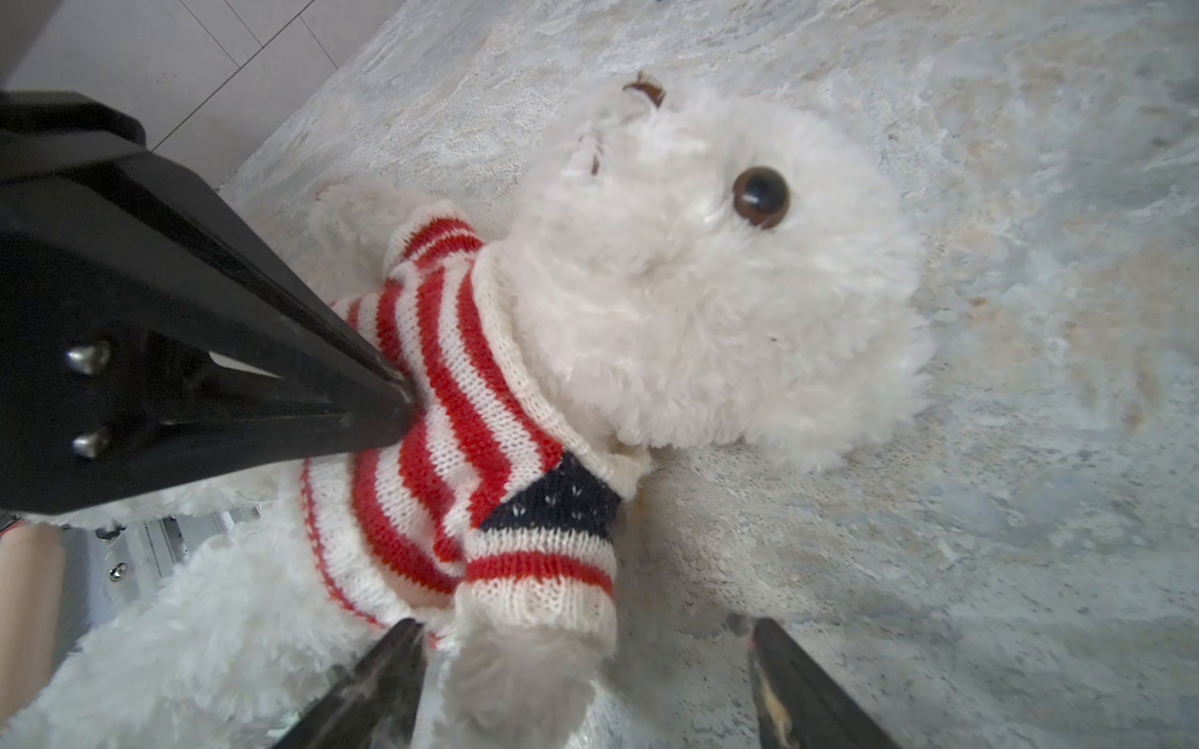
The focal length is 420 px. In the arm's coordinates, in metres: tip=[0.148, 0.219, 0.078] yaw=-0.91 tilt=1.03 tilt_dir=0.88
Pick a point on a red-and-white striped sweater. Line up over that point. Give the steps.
Red-and-white striped sweater: pixel (459, 521)
Going straight down, the gripper lands at: (581, 645)
Offset right in the picture ≈ -0.032 m
Offset up in the picture ≈ 0.029 m
Picture right, in the arm's axes = (cos(yaw), sin(yaw)) = (cos(-0.91), sin(-0.91)) = (0.614, -0.790)
Picture up, in the arm's axes = (-sin(yaw), cos(yaw)) = (0.790, 0.614)
Move = offset right × picture right + offset up × picture up = -0.032 × (0.614, -0.790) + 0.029 × (0.790, 0.614) = (0.003, 0.043) m
New position = tip + move = (0.148, 0.219) + (0.003, 0.043) = (0.151, 0.262) m
Length of the move = √(0.003² + 0.043²) = 0.043 m
Lined up before moving (within 0.02 m)? 0.043 ≥ 0.02, so no
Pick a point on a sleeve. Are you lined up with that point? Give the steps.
Sleeve: pixel (434, 235)
Going straight down, the gripper lands at: (581, 645)
Offset right in the picture ≈ -0.052 m
Offset up in the picture ≈ 0.132 m
Picture right, in the arm's axes = (cos(yaw), sin(yaw)) = (cos(-0.91), sin(-0.91)) = (0.614, -0.790)
Picture up, in the arm's axes = (-sin(yaw), cos(yaw)) = (0.790, 0.614)
Move = offset right × picture right + offset up × picture up = -0.052 × (0.614, -0.790) + 0.132 × (0.790, 0.614) = (0.072, 0.122) m
New position = tip + move = (0.148, 0.219) + (0.072, 0.122) = (0.220, 0.341) m
Length of the move = √(0.072² + 0.122²) = 0.142 m
Lined up (within 0.02 m)? 0.142 ≥ 0.02, so no
